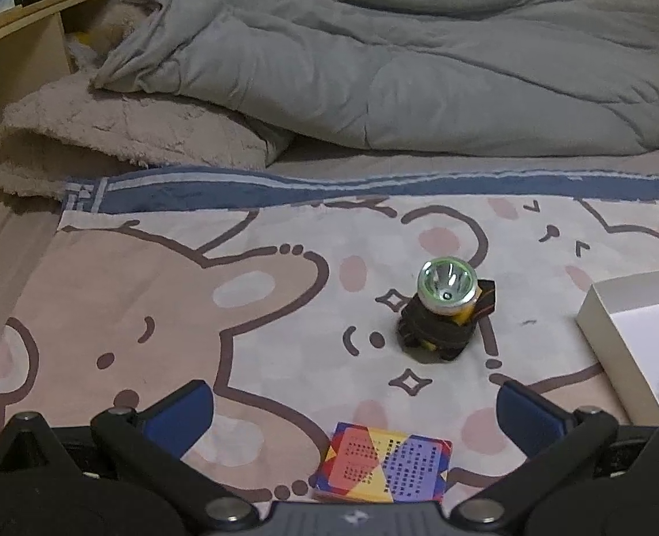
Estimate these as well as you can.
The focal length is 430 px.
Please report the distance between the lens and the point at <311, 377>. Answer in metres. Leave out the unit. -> 0.364
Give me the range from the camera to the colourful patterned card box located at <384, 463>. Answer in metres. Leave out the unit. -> 0.284
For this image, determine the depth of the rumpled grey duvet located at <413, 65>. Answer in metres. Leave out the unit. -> 0.655
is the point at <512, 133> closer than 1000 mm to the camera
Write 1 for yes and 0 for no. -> 1
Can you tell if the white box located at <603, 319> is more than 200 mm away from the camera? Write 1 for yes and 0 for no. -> 1
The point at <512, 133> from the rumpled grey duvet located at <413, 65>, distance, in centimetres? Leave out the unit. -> 20.0
